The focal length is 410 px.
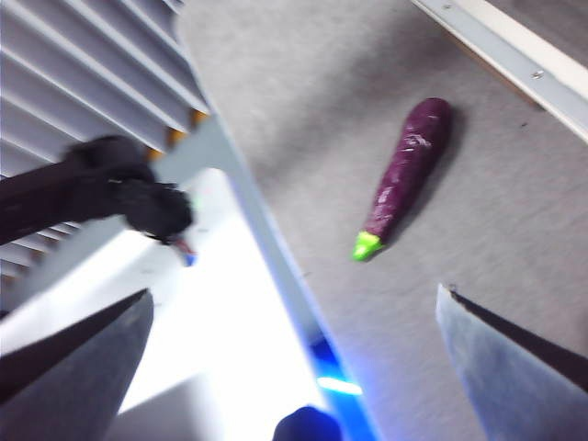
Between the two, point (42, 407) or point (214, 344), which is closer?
point (42, 407)

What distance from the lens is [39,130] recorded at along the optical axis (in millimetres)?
1469

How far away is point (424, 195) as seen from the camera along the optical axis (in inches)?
15.71

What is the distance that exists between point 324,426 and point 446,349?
4.50 inches

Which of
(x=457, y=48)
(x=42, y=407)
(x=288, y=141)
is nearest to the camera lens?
(x=42, y=407)

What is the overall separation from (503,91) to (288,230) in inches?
10.02

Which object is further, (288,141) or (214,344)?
(288,141)

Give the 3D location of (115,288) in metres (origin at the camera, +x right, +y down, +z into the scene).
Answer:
(-0.247, 0.092, 0.552)

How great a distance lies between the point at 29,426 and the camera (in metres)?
0.073

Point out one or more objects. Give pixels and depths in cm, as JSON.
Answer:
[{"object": "eggplant", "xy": [404, 175], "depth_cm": 37.9}]

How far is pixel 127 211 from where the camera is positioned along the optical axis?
45.7cm

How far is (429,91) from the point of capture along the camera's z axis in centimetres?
43.4

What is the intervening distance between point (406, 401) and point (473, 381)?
26.5cm

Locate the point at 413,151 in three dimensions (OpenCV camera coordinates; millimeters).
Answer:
(103, -62, 378)

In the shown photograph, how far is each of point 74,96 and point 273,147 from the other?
4.177 feet

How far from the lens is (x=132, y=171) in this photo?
0.441m

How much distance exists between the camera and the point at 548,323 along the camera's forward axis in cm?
31.8

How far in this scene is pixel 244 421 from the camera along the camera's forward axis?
401 mm
